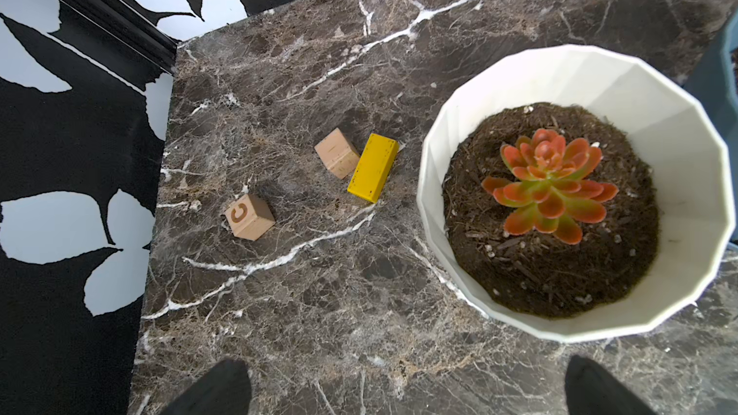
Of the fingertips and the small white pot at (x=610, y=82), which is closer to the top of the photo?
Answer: the small white pot at (x=610, y=82)
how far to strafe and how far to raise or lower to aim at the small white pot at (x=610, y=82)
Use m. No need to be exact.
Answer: right by 0.11; up by 0.05
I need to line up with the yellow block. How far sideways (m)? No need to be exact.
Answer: left by 0.03
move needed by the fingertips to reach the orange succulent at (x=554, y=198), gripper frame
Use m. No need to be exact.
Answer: right by 0.08; up by 0.01; forward by 0.09
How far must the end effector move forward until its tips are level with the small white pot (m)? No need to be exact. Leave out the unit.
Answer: 0.12
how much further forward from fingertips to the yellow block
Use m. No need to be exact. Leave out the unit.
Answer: 0.22
